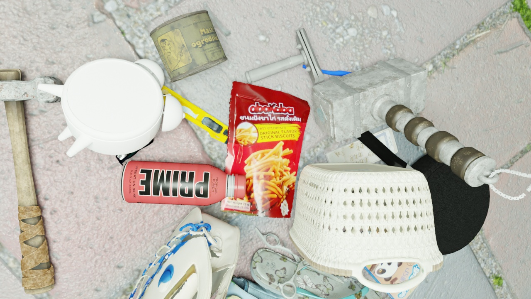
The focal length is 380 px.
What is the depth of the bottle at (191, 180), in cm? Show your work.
Edges: (120, 180), (245, 187)
Physical size parallel to the image plane: about 18.5 cm
Size in the image = sqrt((245 - 120)^2 + (187 - 180)^2) = 125 px
Distance = focal length * physical size / size in the image = 380 * 18.5 / 125 = 56.2 cm
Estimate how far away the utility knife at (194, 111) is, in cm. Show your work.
Edges: (162, 91), (227, 137)
Physical size parallel to the image plane: about 12.5 cm
Size in the image = sqrt((227 - 162)^2 + (137 - 91)^2) = 80 px
Distance = focal length * physical size / size in the image = 380 * 12.5 / 80 = 59.4 cm
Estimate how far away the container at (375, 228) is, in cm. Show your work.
Edges: (288, 232), (435, 232)
Physical size parallel to the image plane: about 21.8 cm
Size in the image = 435 - 288 = 147 px
Distance = focal length * physical size / size in the image = 380 * 21.8 / 147 = 56.4 cm
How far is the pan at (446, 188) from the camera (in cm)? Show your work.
Edges: (368, 131), (456, 251)
Physical size parallel to the image plane: about 27.5 cm
Size in the image = sqrt((456 - 368)^2 + (251 - 131)^2) = 149 px
Distance = focal length * physical size / size in the image = 380 * 27.5 / 149 = 70.1 cm
